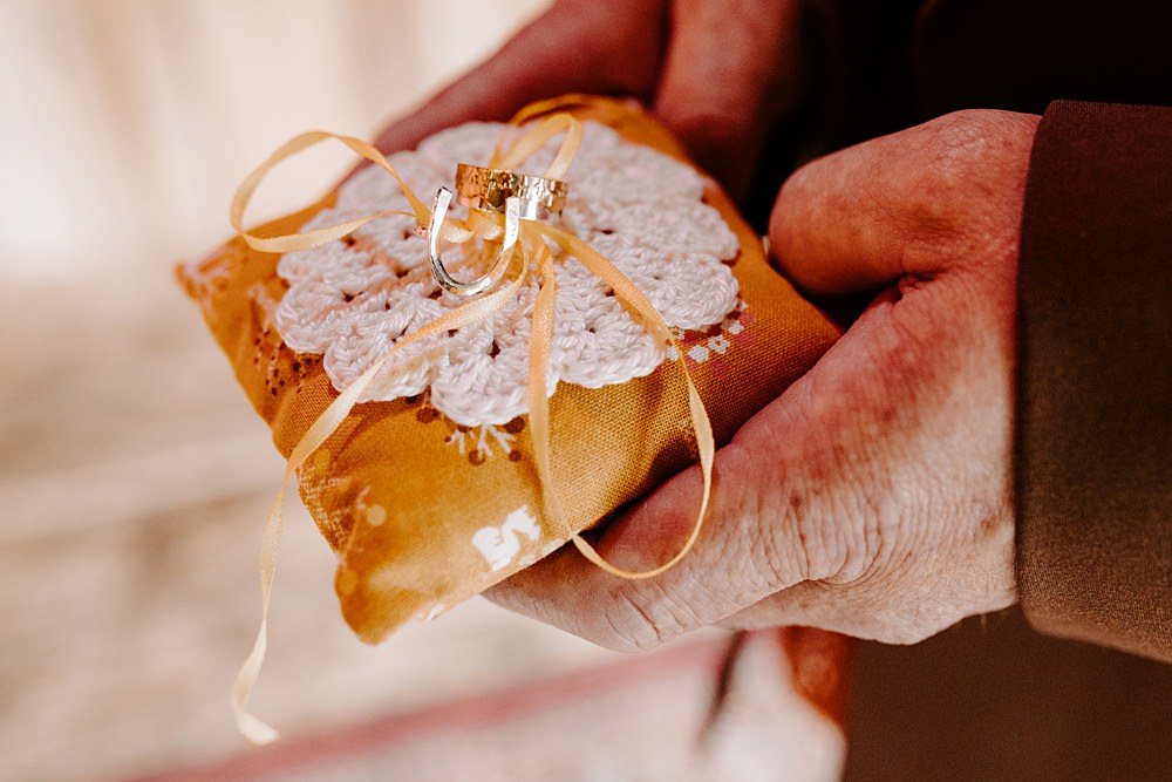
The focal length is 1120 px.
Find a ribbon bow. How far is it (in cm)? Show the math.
Position in the image: (451, 320)
Edges: (250, 738), (578, 123)
Apparent size = √((578 − 250)² + (738 − 123)²) = 697 px
Actual size ≈ 12.6 cm
Depth = focal length × actual size / apparent size = 1120 × 12.6 / 697 = 20.2 cm
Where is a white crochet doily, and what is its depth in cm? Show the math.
Position in the image: (496, 347)
Edges: (274, 319), (735, 242)
Apparent size = √((735 − 274)² + (319 − 242)²) = 467 px
Actual size ≈ 9.0 cm
Depth = focal length × actual size / apparent size = 1120 × 9.0 / 467 = 21.6 cm
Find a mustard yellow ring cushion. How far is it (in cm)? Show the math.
Position in the image: (502, 485)
Edges: (249, 542), (835, 335)
Apparent size = √((835 − 249)² + (542 − 335)²) = 621 px
Actual size ≈ 11.0 cm
Depth = focal length × actual size / apparent size = 1120 × 11.0 / 621 = 19.8 cm
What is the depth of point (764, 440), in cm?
19.9
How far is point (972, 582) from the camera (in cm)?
20.6
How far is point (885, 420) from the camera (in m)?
0.19
